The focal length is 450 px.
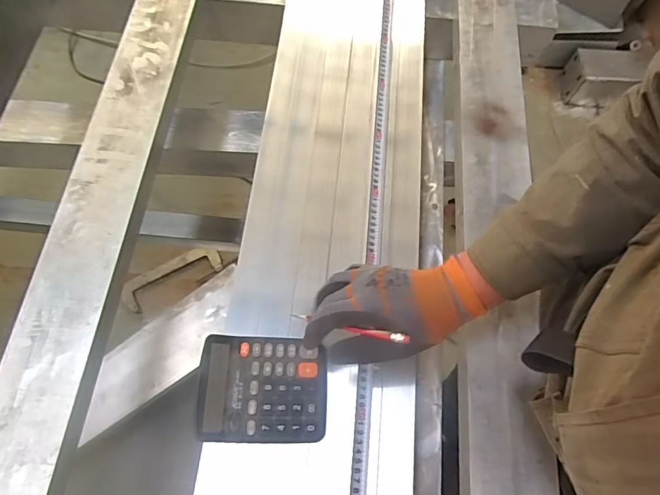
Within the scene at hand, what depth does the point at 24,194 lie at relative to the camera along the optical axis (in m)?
1.460

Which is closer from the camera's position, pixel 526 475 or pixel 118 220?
pixel 526 475

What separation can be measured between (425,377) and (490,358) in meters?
0.148

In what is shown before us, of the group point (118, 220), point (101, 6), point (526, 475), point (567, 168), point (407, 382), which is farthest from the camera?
point (101, 6)

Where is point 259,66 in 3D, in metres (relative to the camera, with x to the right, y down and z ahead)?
(-0.262, -0.675, 1.665)

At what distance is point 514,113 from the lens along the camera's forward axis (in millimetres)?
688

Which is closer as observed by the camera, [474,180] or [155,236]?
[474,180]

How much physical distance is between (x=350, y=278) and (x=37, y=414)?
0.386 m

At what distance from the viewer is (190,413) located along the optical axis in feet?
4.417

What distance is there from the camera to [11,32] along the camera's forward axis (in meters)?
0.713

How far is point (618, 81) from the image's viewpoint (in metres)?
1.551

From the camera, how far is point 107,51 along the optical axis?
166.6 cm

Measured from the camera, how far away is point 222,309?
119.3 centimetres

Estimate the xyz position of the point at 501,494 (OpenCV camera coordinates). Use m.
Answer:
(0.187, 0.269, 0.487)

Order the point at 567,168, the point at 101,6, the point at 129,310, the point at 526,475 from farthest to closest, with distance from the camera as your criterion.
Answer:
the point at 129,310 > the point at 101,6 > the point at 526,475 > the point at 567,168

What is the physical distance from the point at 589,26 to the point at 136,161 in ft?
5.378

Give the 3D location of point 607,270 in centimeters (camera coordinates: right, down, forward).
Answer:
(24.4, 2.0, 39.2)

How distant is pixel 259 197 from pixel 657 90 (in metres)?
0.454

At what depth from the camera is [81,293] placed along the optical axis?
561mm

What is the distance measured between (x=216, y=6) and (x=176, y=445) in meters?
1.158

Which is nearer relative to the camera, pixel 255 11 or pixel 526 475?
pixel 526 475

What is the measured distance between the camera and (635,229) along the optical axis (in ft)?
1.248

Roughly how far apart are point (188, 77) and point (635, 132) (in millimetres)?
1547
